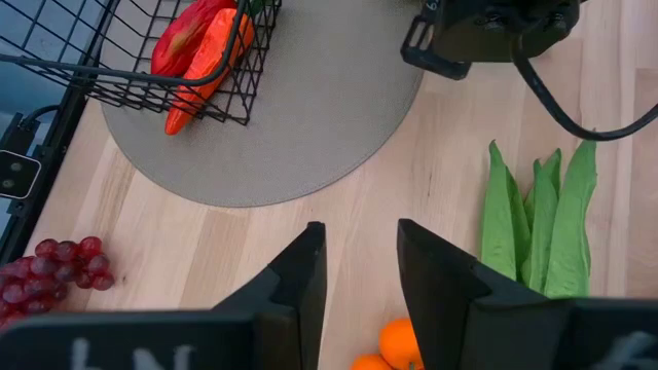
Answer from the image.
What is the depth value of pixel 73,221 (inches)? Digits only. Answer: 13.6
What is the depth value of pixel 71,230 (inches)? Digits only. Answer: 13.5
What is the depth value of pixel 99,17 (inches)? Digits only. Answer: 16.3
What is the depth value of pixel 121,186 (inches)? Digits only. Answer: 13.8
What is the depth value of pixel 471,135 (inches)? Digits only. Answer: 12.4
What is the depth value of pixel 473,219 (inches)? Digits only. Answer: 11.6
